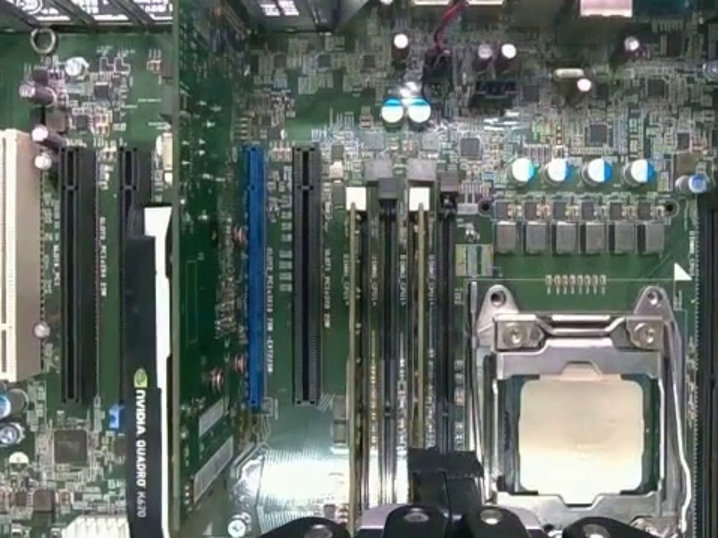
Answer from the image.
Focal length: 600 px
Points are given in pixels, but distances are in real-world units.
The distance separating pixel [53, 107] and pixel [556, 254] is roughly nineteen centimetres.
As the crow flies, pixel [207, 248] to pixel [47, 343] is ten centimetres.
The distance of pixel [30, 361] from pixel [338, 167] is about thirteen centimetres.
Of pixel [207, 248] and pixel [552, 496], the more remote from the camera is pixel [552, 496].
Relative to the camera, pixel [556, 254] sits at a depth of twenty-one centimetres.
